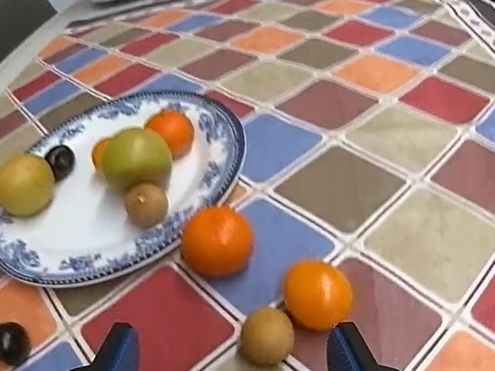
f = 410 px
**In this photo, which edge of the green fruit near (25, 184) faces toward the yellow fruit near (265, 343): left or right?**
right

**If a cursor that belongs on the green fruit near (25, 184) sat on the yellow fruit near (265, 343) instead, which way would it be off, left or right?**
right

